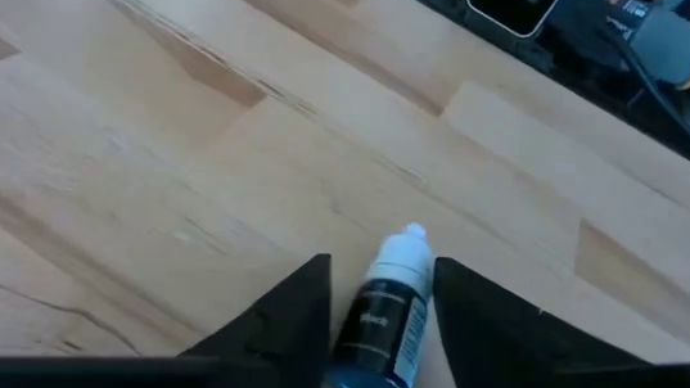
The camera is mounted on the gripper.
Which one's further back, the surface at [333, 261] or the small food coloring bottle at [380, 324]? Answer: The surface at [333, 261] lies farther out.
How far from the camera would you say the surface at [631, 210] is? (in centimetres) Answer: Close to 18.0 cm.
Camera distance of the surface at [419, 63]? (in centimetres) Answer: 20.7 cm, roughly.
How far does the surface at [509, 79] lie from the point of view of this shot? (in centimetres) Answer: Around 22.4 cm.
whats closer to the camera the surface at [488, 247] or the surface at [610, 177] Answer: The surface at [488, 247] is closest.
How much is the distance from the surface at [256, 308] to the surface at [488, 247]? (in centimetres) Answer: ~9.4 cm
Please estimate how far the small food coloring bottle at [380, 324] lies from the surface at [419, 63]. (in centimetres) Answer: The distance is about 15.4 cm.
